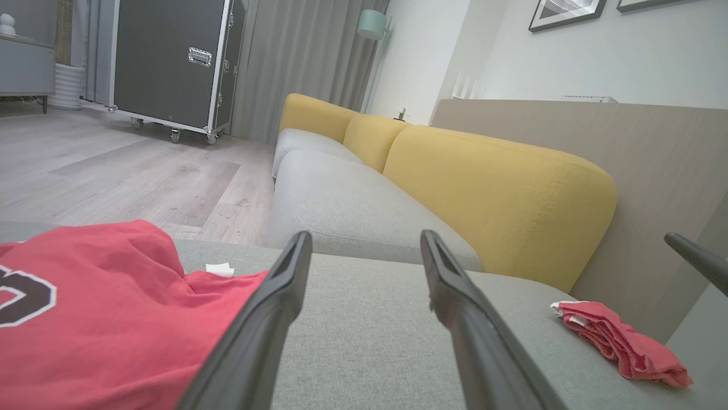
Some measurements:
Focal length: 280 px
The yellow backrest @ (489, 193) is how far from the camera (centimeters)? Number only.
87.4
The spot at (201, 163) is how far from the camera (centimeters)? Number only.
189.7
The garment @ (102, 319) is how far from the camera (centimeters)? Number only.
16.8
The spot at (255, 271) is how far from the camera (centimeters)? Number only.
33.9
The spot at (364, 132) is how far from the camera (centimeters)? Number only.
211.7
